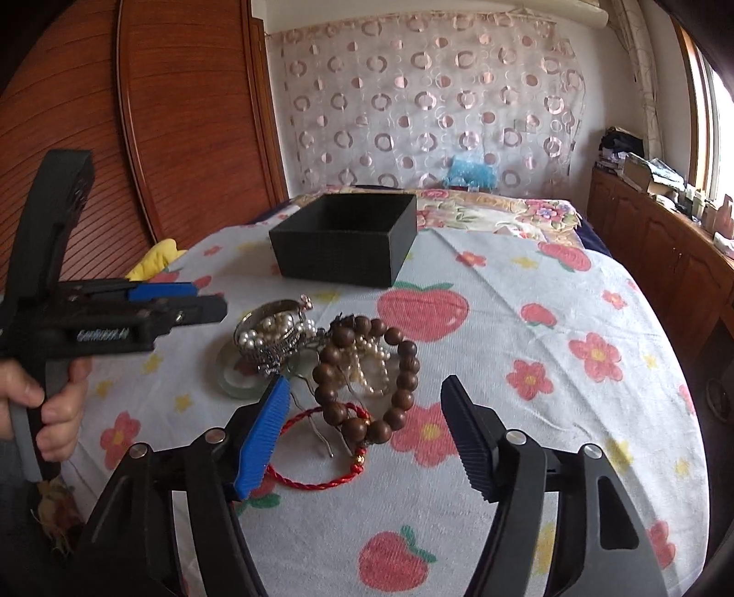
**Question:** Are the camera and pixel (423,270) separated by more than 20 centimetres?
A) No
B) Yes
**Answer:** B

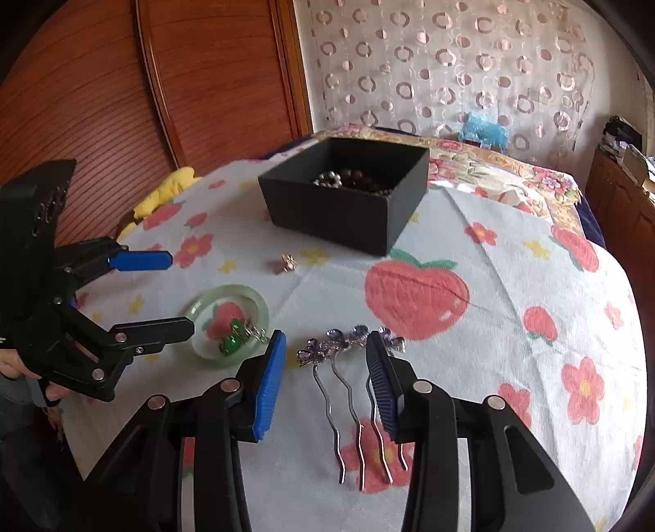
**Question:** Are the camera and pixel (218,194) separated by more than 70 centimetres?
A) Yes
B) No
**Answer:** B

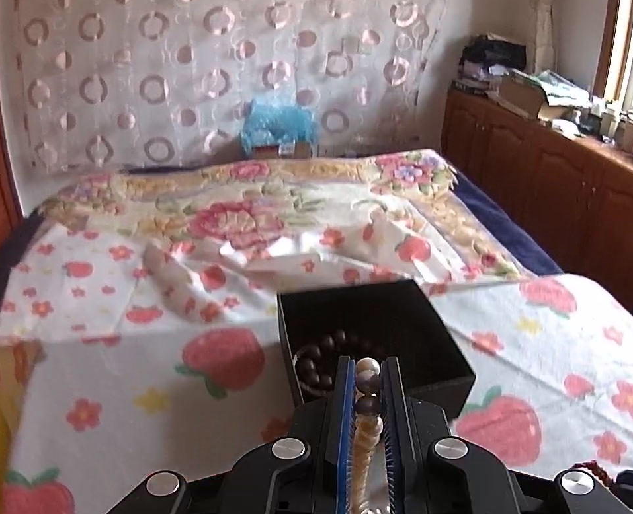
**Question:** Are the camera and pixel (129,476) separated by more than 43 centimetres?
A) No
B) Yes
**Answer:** A

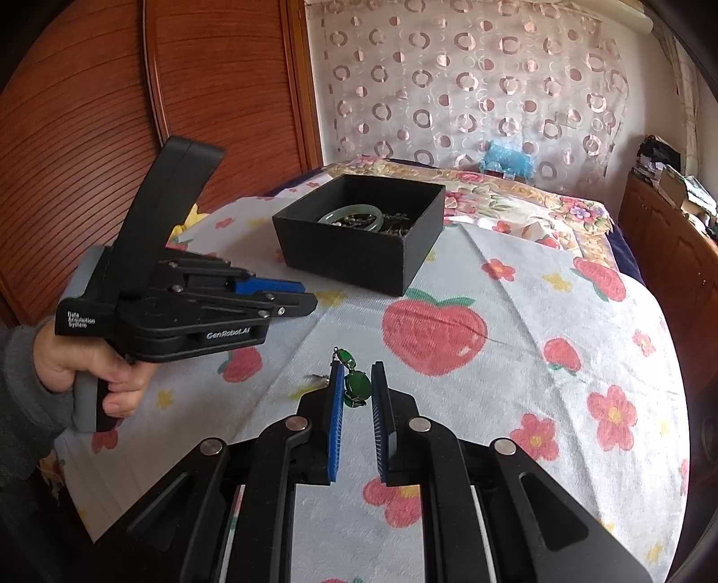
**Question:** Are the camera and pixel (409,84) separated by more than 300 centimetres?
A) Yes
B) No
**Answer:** B

